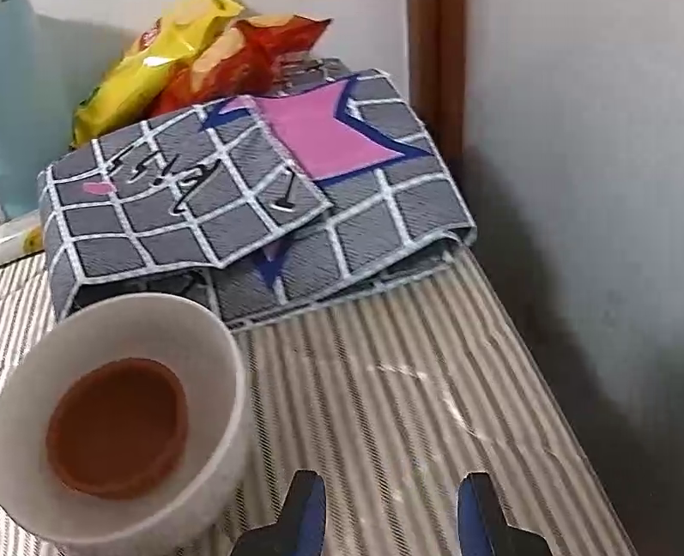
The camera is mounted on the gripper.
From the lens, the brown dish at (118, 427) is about 21 cm away.
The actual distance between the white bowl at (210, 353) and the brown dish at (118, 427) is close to 6 cm.
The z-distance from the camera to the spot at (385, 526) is 20 cm.
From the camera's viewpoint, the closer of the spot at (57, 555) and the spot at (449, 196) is the spot at (57, 555).
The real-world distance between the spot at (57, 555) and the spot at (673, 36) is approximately 42 cm.
